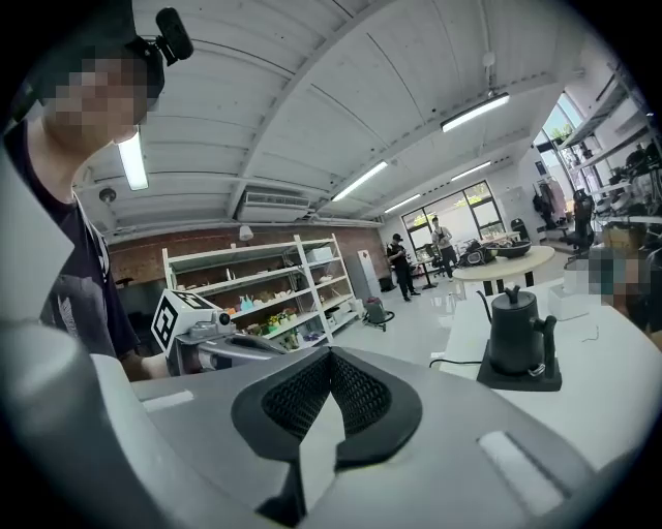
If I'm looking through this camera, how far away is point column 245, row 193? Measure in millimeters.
In this image, the depth of point column 245, row 193 is roughly 2055 mm.

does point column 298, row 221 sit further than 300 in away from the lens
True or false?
False.

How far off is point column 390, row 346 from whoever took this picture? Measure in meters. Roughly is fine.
Point column 390, row 346 appears at a camera distance of 1.90 m.

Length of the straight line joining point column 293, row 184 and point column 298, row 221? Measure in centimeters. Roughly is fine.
The vector from point column 293, row 184 to point column 298, row 221 has a length of 104 cm.

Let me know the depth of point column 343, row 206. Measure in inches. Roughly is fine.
Point column 343, row 206 has a depth from the camera of 159 in.

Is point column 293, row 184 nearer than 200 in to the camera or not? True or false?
True.

